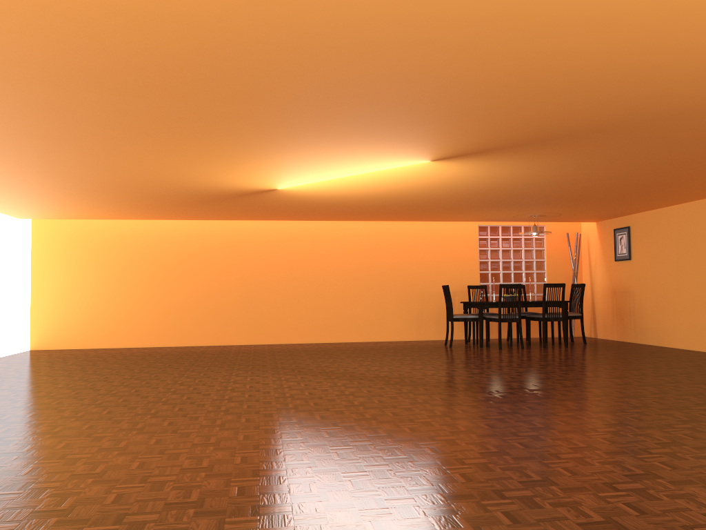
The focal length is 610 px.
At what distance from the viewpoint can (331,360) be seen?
6465 millimetres

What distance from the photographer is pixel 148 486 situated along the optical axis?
2.27 m

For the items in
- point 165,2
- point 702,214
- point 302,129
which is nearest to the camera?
point 165,2

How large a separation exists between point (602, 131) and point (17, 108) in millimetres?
3445

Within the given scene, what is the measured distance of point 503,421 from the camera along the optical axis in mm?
3305

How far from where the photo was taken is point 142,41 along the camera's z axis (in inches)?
95.6

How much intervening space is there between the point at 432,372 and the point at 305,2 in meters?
3.87

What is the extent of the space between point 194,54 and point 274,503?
181 centimetres

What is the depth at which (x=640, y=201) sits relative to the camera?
7024 millimetres

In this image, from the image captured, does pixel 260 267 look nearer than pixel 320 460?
No

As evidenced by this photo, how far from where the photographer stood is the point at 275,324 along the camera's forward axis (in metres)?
8.71

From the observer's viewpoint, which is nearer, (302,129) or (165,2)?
(165,2)

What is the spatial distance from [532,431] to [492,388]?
1412mm

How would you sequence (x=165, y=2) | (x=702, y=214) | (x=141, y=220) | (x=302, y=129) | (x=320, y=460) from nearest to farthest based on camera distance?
(x=165, y=2) → (x=320, y=460) → (x=302, y=129) → (x=702, y=214) → (x=141, y=220)

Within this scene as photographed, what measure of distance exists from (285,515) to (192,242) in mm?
7039

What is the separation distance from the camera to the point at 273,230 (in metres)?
8.77

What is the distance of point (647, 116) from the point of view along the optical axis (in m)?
3.58

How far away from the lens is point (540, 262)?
369 inches

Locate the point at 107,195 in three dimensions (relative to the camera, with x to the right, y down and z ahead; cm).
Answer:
(-246, -69, 612)

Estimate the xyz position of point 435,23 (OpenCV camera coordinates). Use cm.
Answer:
(31, -91, 231)

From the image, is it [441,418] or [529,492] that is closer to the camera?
[529,492]

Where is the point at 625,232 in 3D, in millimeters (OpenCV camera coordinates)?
(3703, -435, 8303)

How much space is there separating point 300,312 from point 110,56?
21.0ft
